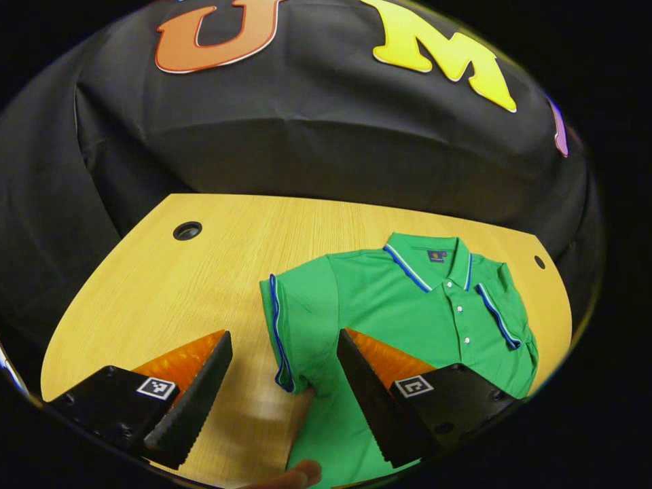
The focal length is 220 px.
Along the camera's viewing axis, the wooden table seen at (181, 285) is twenty-two centimetres out.
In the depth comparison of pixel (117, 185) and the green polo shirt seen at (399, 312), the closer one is the green polo shirt seen at (399, 312).
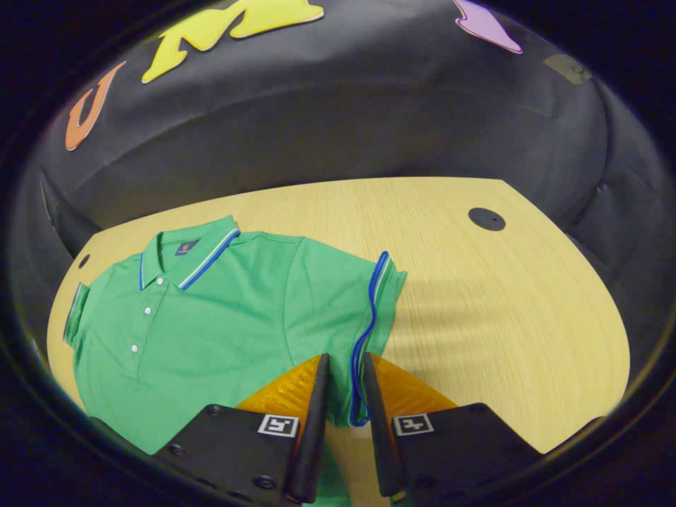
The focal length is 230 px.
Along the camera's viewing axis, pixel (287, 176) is thirty-four centimetres out.
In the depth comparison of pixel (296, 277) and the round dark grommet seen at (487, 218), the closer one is pixel (296, 277).
